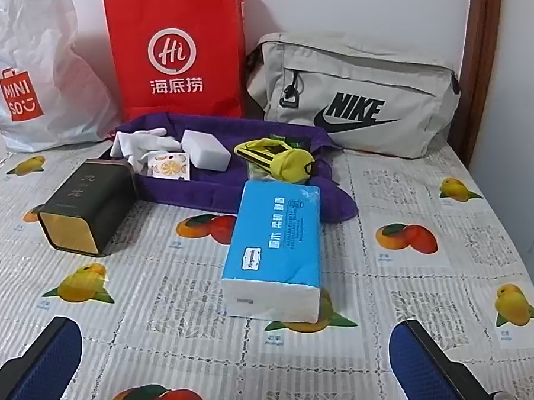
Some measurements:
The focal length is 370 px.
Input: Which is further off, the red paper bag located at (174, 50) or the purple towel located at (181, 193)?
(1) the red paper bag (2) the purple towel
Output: 1
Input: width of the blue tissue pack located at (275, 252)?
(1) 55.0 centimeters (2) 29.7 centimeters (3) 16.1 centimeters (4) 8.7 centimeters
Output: 4
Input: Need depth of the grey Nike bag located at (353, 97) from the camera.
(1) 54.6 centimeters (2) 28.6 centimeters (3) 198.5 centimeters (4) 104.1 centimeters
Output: 1
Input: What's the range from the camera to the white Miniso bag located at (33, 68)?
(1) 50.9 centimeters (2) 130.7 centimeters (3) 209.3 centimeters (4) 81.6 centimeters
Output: 1
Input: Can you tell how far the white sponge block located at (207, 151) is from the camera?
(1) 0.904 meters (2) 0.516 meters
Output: 2
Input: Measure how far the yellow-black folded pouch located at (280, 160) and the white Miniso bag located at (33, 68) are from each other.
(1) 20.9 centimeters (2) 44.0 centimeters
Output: 2
